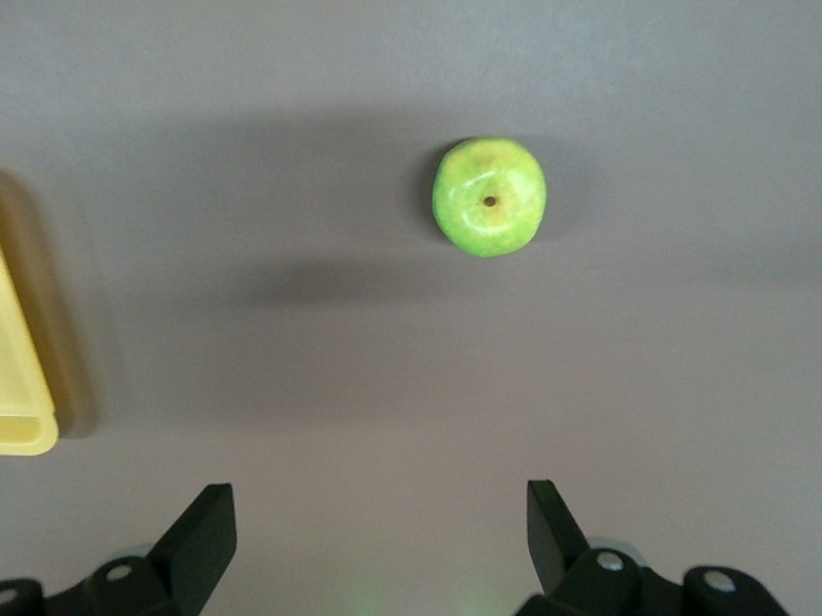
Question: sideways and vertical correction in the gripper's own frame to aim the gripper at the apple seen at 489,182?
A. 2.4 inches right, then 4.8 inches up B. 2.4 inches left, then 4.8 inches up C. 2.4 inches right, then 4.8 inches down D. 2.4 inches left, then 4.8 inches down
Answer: A

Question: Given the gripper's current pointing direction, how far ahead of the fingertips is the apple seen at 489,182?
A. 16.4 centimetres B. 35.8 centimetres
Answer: A

